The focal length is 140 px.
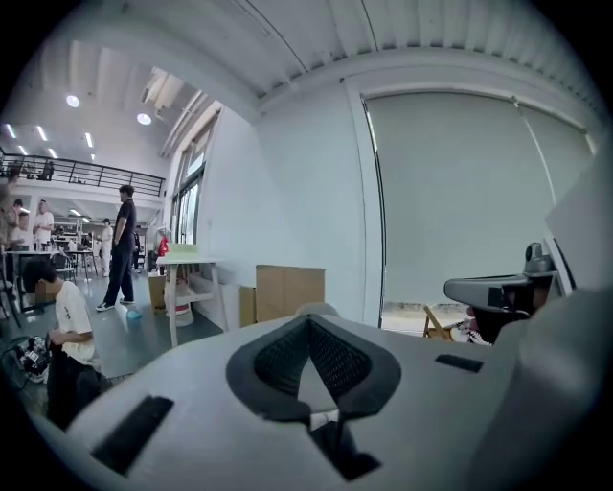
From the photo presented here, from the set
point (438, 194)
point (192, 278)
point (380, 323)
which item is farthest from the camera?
point (192, 278)

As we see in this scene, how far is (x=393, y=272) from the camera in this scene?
93.1 centimetres

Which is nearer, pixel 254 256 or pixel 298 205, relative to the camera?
pixel 298 205

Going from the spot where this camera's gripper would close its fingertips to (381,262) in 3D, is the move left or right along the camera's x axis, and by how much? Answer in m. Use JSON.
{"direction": "right", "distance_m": 0.426}

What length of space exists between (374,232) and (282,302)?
0.82 meters

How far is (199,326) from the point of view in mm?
1225

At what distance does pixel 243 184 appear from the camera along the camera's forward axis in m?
1.38

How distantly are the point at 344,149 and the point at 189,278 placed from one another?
88.24 inches

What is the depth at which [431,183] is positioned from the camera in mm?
792

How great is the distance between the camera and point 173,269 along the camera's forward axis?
2.783 feet

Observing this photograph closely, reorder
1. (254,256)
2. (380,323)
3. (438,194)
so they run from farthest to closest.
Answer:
(254,256), (380,323), (438,194)

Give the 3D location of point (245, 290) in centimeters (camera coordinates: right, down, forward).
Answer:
(-58.0, 41.4, 127.1)

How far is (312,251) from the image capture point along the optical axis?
100.2cm

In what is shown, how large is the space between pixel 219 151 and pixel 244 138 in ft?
2.04

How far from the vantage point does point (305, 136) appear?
1.05 m

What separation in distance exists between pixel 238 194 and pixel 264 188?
40.9 centimetres

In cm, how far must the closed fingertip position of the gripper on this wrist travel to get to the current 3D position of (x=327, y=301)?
90.2

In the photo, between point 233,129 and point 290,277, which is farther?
point 233,129

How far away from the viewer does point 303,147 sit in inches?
41.44

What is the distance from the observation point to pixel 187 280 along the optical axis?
1.48 m

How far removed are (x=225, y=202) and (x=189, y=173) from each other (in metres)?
3.12

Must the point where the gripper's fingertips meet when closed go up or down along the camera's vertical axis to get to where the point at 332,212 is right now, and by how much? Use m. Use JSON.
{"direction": "up", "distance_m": 0.277}

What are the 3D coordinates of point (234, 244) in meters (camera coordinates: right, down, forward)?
(-0.766, -0.021, 1.422)

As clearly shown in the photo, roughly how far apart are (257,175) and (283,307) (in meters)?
1.22

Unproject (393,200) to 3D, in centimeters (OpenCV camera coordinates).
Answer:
(61.6, -32.5, 92.8)

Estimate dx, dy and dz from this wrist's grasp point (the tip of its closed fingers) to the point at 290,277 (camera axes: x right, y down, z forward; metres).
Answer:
(-0.130, 0.178, 0.933)
